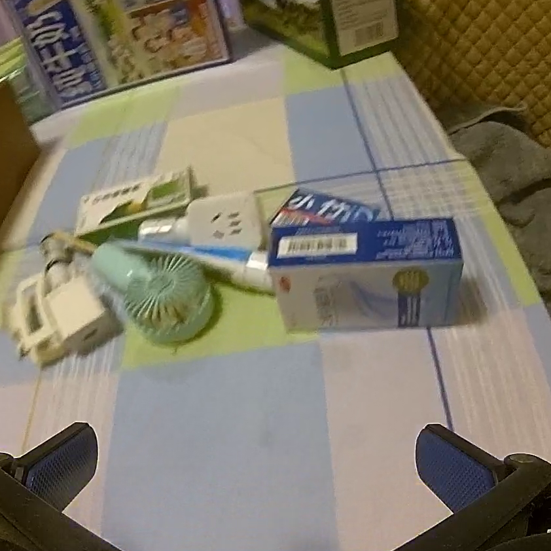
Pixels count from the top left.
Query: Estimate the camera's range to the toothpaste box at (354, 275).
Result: approx. 29.2 cm
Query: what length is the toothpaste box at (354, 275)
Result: approx. 11.7 cm
